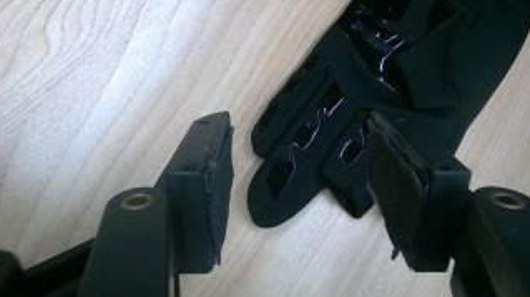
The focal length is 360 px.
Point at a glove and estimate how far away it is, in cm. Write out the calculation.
Position in the image: (411, 58)
Edge pixels: (318, 43), (452, 150)
Apparent size = sqrt((452 - 318)**2 + (150 - 43)**2) = 171 px
True size ~ 9.4 cm
Distance from the camera = focal length * true size / apparent size = 360 * 9.4 / 171 = 19.8 cm
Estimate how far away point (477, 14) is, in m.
0.214
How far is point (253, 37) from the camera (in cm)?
19.6
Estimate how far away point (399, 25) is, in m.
0.199
